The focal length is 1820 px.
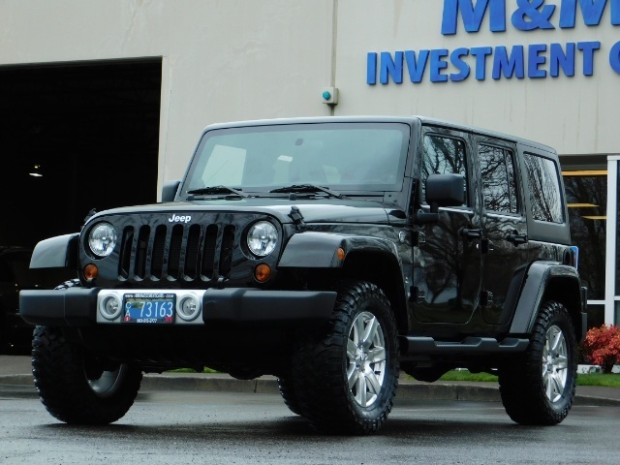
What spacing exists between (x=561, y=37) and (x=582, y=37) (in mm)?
308

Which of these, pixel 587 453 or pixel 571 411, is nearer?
pixel 587 453

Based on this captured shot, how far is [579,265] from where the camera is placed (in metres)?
25.2

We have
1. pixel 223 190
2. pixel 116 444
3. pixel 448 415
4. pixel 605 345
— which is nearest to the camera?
pixel 116 444

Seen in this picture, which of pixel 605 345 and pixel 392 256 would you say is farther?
pixel 605 345

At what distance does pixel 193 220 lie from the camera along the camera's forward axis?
1060 centimetres

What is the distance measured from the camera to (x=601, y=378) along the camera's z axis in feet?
71.3

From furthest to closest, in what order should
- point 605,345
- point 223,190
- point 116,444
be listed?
point 605,345 > point 223,190 > point 116,444

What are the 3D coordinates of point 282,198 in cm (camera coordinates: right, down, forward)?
(-17, -22, 1144)

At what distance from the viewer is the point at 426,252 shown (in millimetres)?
11806

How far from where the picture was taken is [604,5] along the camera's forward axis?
24750 millimetres

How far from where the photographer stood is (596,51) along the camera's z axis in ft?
81.4

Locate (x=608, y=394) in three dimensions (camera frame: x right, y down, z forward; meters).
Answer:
(3.07, 1.67, 18.68)

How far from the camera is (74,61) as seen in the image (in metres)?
30.1

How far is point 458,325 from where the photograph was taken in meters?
12.3

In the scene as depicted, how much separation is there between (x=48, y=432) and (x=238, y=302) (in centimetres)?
152

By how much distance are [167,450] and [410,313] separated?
271cm

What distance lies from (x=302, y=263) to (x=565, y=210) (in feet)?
17.3

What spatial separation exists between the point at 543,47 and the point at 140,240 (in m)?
15.2

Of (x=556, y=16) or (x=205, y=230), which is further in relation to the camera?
(x=556, y=16)

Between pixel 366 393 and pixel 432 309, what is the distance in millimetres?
1354

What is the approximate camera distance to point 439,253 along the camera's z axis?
12.0 meters

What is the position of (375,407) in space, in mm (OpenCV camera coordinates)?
(386, 1033, 10728)
